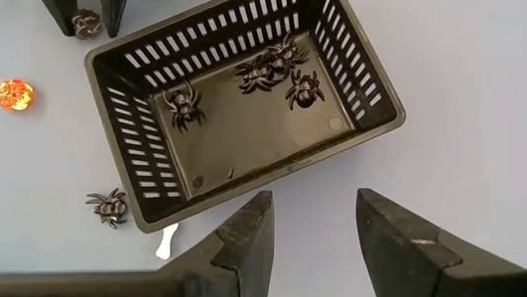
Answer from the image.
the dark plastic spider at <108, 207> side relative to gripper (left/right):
left
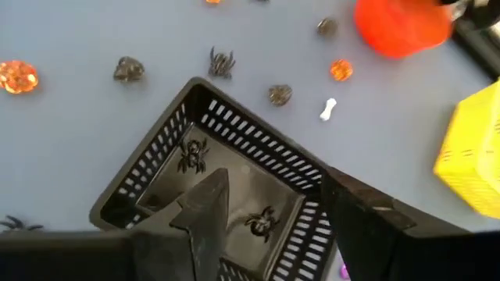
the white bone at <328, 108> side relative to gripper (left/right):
right
